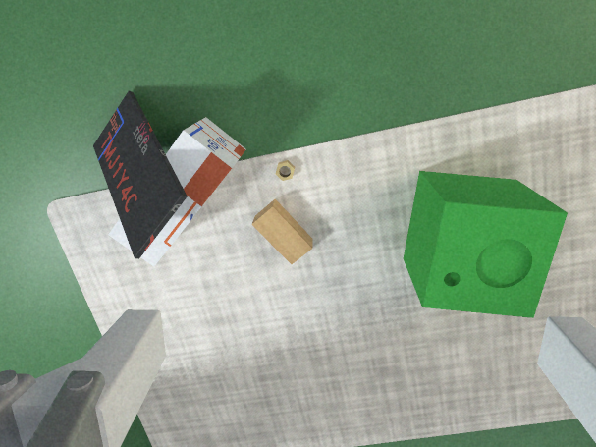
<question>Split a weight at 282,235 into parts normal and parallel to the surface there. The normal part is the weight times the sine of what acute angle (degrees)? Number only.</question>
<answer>90</answer>
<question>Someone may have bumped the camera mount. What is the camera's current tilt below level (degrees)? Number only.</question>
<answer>68</answer>
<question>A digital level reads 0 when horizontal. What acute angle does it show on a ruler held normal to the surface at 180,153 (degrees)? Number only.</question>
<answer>90</answer>
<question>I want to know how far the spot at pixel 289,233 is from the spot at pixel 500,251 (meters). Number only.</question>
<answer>0.14</answer>
